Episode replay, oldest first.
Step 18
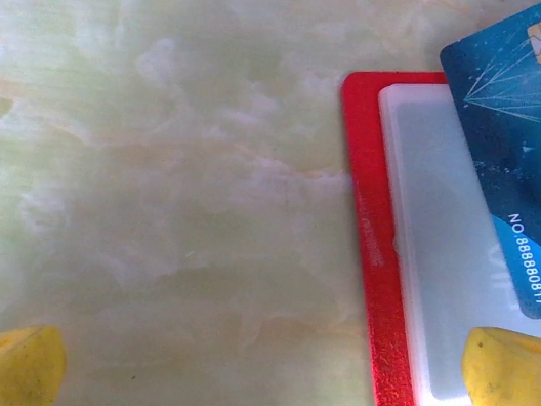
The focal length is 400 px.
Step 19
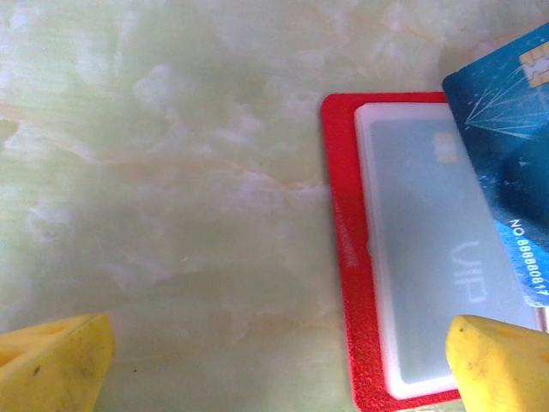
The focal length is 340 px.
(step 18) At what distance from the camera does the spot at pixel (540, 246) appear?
115 mm

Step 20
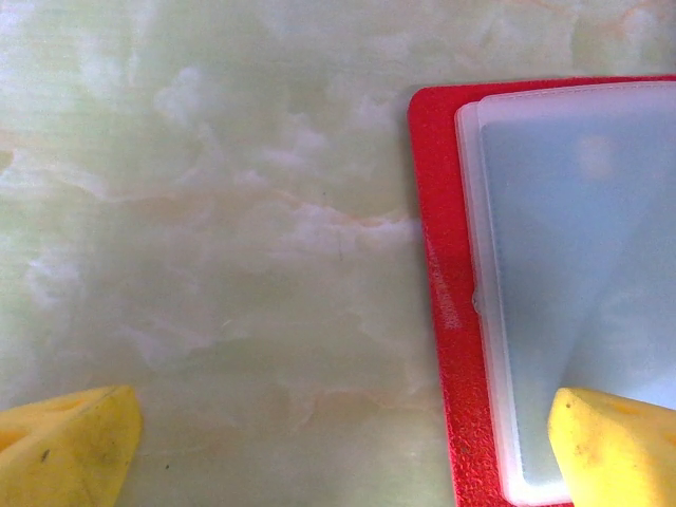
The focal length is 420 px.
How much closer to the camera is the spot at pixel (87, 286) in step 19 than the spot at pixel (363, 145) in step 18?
21 mm

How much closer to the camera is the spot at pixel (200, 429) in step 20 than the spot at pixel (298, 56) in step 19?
23 mm

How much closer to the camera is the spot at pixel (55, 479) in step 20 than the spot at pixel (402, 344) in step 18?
45 mm

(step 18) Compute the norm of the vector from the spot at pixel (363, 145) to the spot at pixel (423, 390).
71 mm

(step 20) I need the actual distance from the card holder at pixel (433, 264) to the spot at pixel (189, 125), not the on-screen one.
69 mm

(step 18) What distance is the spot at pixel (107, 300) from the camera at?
107 mm

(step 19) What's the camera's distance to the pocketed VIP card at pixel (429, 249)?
111 mm

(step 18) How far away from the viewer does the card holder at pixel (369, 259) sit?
117 mm

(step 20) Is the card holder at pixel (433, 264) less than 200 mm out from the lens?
yes

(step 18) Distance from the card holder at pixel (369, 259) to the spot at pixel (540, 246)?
48 mm

